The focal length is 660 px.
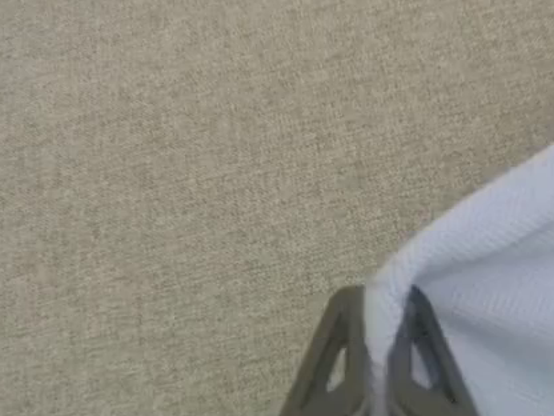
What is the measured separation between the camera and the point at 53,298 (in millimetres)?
181

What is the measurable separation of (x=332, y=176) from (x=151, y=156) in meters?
0.054

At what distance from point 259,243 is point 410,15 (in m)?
0.079

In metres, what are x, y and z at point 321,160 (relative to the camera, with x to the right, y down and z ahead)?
(0.012, -0.013, 0.175)

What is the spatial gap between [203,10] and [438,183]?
0.314 ft

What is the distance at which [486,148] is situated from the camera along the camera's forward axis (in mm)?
163

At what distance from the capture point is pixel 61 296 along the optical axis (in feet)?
0.592

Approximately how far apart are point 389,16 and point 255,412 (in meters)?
0.116

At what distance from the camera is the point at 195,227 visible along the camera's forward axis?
0.177m

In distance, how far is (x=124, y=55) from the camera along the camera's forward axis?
0.690 feet

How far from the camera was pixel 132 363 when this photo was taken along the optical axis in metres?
0.167

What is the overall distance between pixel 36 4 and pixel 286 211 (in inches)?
4.89

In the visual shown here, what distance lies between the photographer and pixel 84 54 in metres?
0.216

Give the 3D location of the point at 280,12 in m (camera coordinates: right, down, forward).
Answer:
(0.002, -0.058, 0.200)

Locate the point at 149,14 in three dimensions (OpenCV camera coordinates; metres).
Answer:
(-0.039, -0.061, 0.215)

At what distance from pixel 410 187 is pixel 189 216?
0.196 feet

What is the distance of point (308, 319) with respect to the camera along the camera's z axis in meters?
0.158

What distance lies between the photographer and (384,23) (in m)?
0.188

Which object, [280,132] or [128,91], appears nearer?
[280,132]
